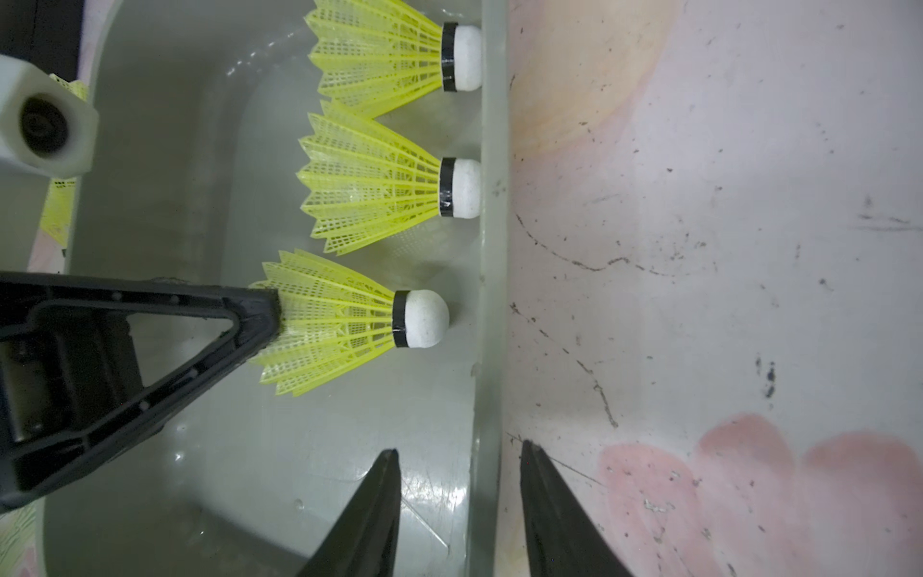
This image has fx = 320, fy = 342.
Q: How far away from the fingertips is the shuttlecock near (x=347, y=319)? Use a full sentence.
A: The shuttlecock near (x=347, y=319) is located 7.2 centimeters from the end effector's fingertips.
